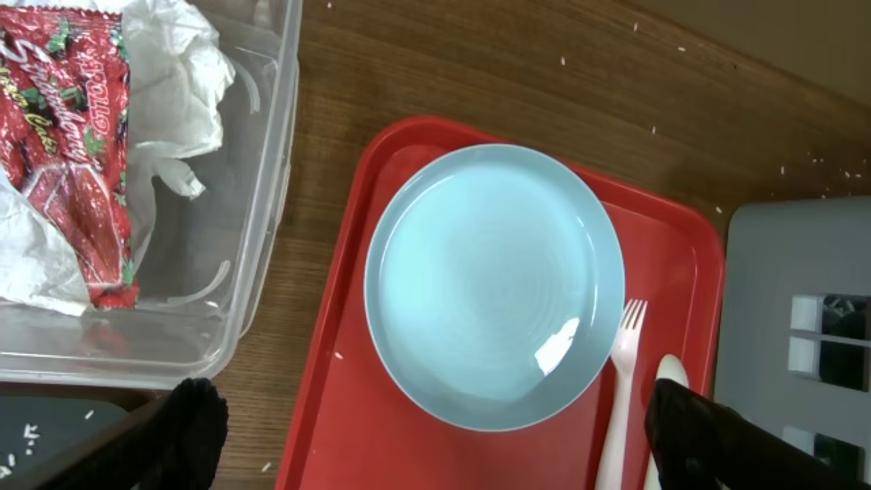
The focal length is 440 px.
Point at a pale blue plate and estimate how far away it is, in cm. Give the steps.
Position in the image: (494, 260)
Edges: (494, 144), (494, 430)
Size in the image = 430 - 144 = 286 px
Real size ≈ 18.6 cm
Depth = focal length * real size / size in the image = 440 * 18.6 / 286 = 28.6 cm
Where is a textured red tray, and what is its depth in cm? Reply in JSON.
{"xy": [368, 443], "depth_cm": 27.6}
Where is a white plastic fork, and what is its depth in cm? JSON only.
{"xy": [623, 351], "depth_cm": 32.7}
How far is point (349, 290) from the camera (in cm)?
27.7
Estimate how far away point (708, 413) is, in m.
0.075
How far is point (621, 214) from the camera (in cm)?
33.9
